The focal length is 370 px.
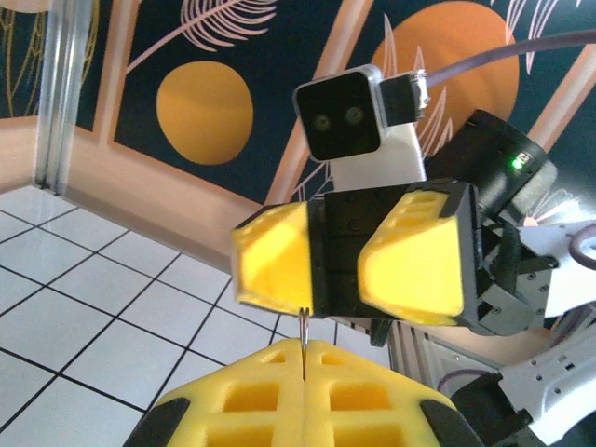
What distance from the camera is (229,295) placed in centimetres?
60.1

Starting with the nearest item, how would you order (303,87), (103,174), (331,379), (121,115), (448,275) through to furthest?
(331,379), (448,275), (303,87), (121,115), (103,174)

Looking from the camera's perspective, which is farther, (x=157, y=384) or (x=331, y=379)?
(x=157, y=384)

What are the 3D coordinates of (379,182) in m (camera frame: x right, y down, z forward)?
(0.045, -0.023, 0.197)

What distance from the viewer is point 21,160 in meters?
0.65

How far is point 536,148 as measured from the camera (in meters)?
0.22

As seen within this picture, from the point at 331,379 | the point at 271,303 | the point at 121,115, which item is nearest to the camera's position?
the point at 331,379

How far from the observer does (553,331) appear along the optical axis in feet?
2.19

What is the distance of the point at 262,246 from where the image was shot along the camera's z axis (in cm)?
14.8

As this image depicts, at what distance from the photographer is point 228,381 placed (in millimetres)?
71

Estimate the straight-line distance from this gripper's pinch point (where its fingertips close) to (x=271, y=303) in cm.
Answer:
6.3

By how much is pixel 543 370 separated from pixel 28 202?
756 millimetres

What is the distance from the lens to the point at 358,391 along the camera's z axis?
7.2cm

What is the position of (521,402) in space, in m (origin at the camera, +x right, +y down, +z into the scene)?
(0.223, 0.175, 0.361)

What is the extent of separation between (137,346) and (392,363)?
39.5 cm

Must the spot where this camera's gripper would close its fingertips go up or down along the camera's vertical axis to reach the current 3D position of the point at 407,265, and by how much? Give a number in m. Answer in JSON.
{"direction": "up", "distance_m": 0.021}

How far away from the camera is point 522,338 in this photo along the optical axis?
2.304ft

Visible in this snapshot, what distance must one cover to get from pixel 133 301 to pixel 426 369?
48.5cm

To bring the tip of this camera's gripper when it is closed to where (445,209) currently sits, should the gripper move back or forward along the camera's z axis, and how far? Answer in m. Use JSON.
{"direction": "forward", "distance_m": 0.037}

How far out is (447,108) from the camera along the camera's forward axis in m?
0.58

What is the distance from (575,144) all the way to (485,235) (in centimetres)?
46.6

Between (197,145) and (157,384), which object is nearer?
(157,384)

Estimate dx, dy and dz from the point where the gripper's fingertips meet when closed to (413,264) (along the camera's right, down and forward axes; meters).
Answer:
(0.036, -0.022, 0.024)

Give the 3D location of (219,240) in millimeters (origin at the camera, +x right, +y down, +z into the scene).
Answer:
(-152, 30, 730)

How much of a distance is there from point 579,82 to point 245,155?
1.754ft

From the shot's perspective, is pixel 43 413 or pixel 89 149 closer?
pixel 43 413

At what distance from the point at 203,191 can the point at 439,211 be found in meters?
0.61
